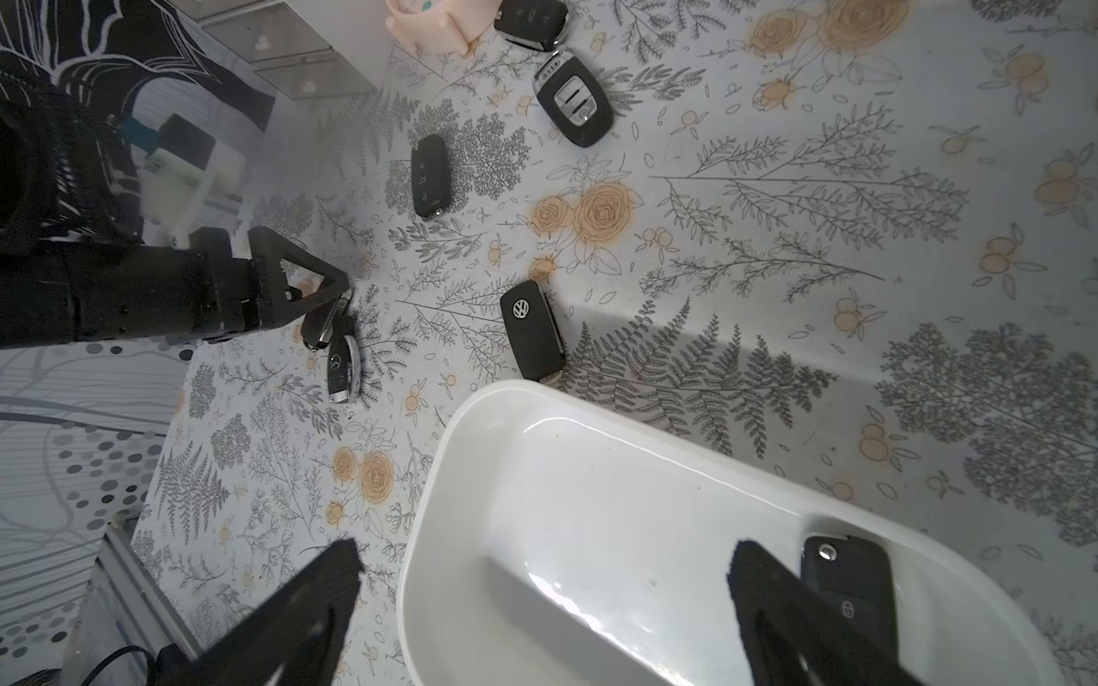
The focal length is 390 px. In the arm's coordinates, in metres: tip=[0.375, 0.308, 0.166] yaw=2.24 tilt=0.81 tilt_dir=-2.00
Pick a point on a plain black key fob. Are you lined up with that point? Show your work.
Plain black key fob: pixel (528, 315)
Going straight down, the gripper lands at: (651, 495)
Gap right in the picture ~ -0.073 m
Gap up in the picture ~ 0.105 m
Picture right, in the arm's axes = (cos(yaw), sin(yaw)) = (cos(2.24), sin(2.24)) = (-0.620, 0.784)
Picture up, in the arm's axes = (-sin(yaw), cos(yaw)) = (-0.784, -0.620)
Move = gap right * picture right + gap up * picture up = -0.073 * (-0.620, 0.784) + 0.105 * (-0.784, -0.620) = (-0.037, -0.122) m
Target = tip + move = (0.375, 0.308) + (-0.037, -0.122) = (0.338, 0.186) m
Length of the move = sqrt((-0.037)**2 + (-0.122)**2) = 0.127 m
Lined up (within 0.02 m)? 0.127 >= 0.02, so no
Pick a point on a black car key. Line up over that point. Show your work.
Black car key: pixel (573, 98)
Going straight down, the gripper lands at: (651, 495)
Gap right in the picture ~ -0.036 m
Gap up in the picture ~ 0.251 m
Picture right, in the arm's axes = (cos(yaw), sin(yaw)) = (cos(2.24), sin(2.24)) = (-0.620, 0.784)
Picture up, in the arm's axes = (-sin(yaw), cos(yaw)) = (-0.784, -0.620)
Move = gap right * picture right + gap up * picture up = -0.036 * (-0.620, 0.784) + 0.251 * (-0.784, -0.620) = (-0.174, -0.184) m
Target = tip + move = (0.375, 0.308) + (-0.174, -0.184) = (0.201, 0.124) m
Length of the move = sqrt((-0.174)**2 + (-0.184)**2) = 0.253 m
Lined up already (within 0.02 m)? 0.253 >= 0.02, so no
